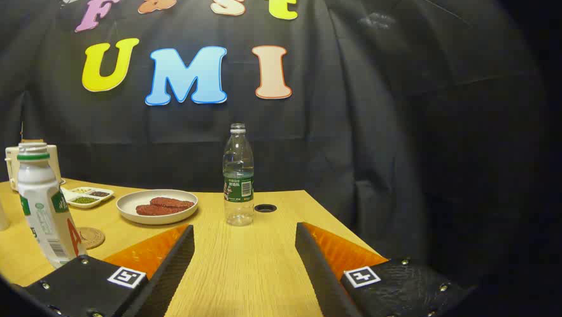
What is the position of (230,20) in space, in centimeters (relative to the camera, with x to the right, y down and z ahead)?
(-21.1, -74.7, 76.4)

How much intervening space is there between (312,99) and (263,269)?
0.780 meters

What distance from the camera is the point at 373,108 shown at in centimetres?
78.3

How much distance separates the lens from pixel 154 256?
0.285 feet

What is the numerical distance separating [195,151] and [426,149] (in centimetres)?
90.9

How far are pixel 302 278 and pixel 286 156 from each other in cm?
65.9

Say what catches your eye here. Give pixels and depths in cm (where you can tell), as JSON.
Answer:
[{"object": "white plate", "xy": [158, 205], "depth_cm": 41.9}, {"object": "small divided dish", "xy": [89, 196], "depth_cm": 36.9}, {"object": "round cork coaster", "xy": [93, 237], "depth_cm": 21.7}, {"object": "clear water bottle", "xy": [238, 178]}, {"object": "white juice bottle", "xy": [43, 206]}, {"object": "white appliance", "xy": [53, 162]}]

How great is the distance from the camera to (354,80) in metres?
0.809

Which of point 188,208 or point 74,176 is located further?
point 74,176

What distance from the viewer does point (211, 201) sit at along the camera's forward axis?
52.9 cm

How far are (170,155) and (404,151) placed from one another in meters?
0.919

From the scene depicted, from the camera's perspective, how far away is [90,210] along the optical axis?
32.7 centimetres

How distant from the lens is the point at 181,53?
0.715 meters

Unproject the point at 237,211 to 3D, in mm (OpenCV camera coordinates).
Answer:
(-80, 117, 381)

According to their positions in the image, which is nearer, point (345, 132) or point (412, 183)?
point (412, 183)

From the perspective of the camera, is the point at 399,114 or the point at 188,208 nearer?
the point at 188,208

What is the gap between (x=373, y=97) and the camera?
30.69 inches

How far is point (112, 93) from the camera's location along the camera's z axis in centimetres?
64.4
